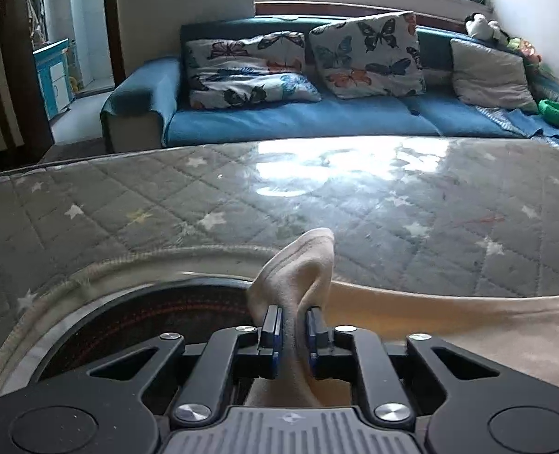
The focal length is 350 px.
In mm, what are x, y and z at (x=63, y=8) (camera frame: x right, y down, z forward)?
(-2480, -2500, 2707)

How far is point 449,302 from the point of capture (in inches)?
7.62

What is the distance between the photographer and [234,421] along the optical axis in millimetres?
60

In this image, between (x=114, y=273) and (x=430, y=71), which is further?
(x=430, y=71)

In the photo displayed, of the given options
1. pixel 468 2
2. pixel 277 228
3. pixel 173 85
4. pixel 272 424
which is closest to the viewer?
pixel 272 424

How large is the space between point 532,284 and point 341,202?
192 millimetres

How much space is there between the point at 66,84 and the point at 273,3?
228.9 cm

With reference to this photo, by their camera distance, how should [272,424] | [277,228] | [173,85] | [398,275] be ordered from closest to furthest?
[272,424] → [398,275] → [277,228] → [173,85]

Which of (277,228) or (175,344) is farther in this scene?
(277,228)

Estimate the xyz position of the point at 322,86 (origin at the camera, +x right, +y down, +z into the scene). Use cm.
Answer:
(22.1, -73.3, 167.3)

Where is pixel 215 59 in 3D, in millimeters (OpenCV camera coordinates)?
(-323, -831, 1534)

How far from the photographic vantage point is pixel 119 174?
36.8cm

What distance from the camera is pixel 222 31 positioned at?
1.578 metres

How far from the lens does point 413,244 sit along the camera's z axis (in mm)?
269

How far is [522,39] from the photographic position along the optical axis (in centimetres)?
178.1

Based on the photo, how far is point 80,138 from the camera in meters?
2.161

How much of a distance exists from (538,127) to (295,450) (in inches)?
77.89

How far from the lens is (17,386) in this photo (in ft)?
0.525

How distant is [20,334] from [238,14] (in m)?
1.916

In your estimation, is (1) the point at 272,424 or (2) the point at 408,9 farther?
(2) the point at 408,9

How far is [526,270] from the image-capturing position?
9.42 inches

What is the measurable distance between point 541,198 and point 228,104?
1.326 metres

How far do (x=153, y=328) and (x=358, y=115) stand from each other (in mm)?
1357
